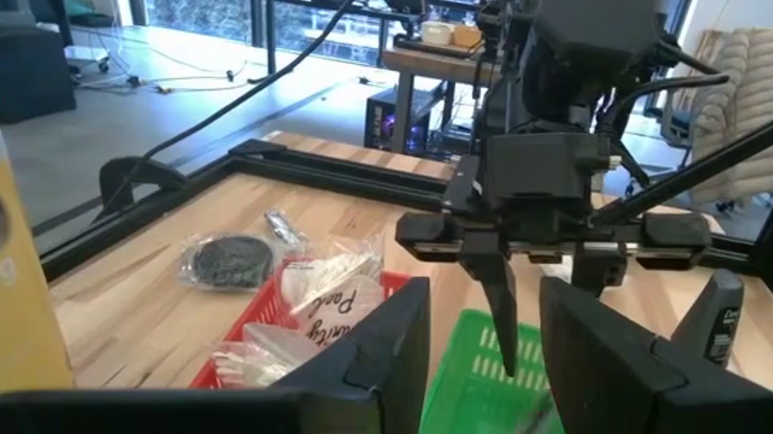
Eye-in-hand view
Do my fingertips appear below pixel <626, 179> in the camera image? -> Yes.
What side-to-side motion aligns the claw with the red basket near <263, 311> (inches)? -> 5.8 inches to the left.
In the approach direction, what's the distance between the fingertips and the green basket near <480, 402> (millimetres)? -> 183 millimetres.
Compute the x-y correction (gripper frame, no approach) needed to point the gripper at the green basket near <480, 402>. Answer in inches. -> 0.5 inches to the right and 7.7 inches down.
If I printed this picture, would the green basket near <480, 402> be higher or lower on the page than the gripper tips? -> Lower.
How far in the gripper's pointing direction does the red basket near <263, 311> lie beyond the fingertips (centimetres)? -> 19.1 centimetres.
